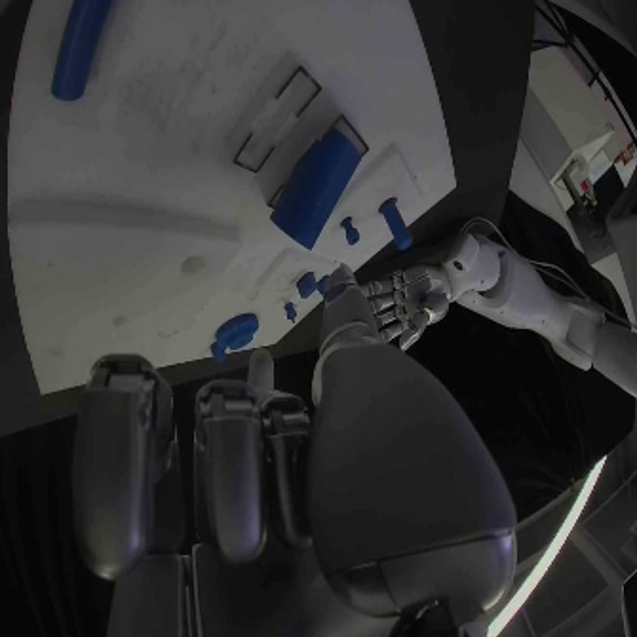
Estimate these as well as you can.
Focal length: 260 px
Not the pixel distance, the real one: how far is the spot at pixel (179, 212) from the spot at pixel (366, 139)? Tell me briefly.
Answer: It's about 133 millimeters.
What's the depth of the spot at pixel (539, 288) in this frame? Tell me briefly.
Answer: About 379 millimeters from the camera.
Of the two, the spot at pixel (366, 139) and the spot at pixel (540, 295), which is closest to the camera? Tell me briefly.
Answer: the spot at pixel (366, 139)
